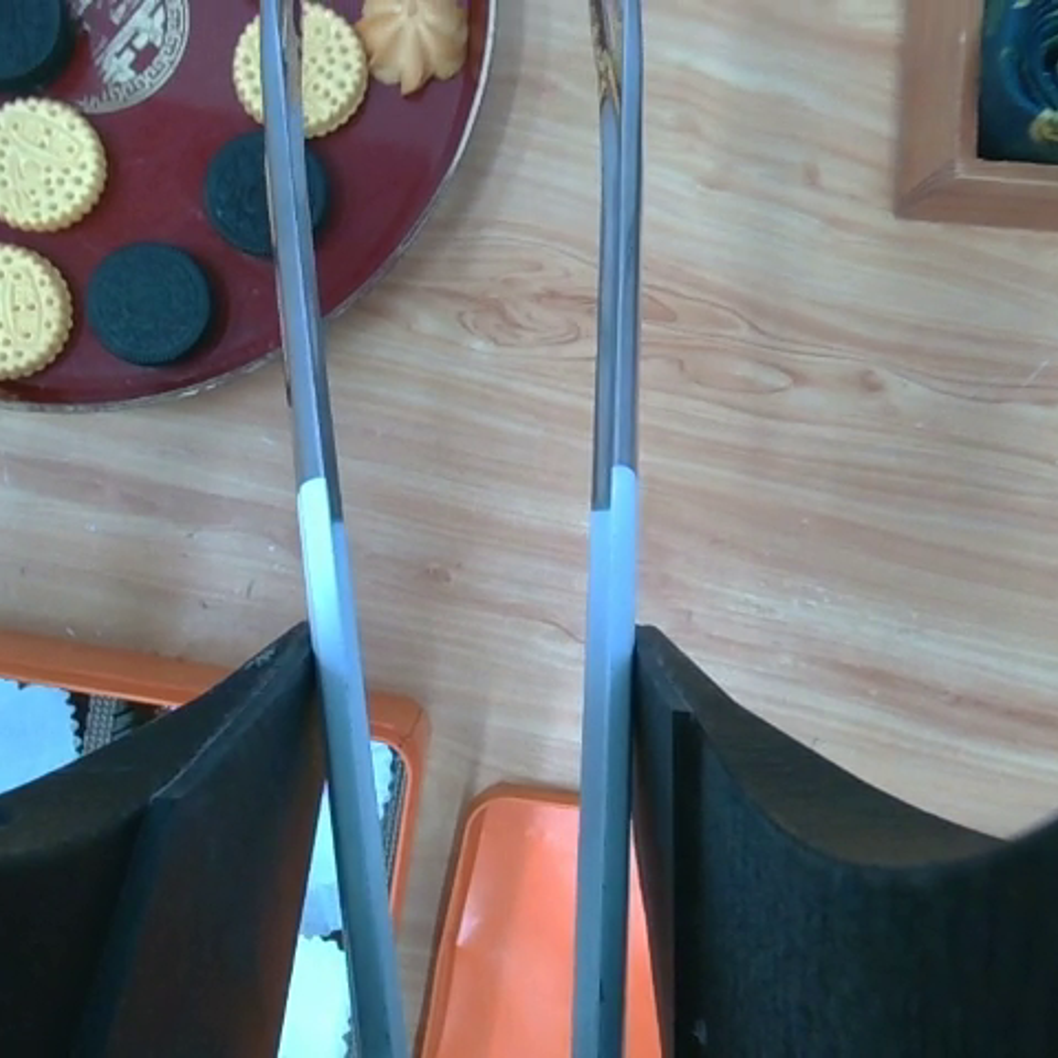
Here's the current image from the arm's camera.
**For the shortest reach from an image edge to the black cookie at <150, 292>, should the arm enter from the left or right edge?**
left

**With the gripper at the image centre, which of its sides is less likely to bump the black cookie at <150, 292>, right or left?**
right

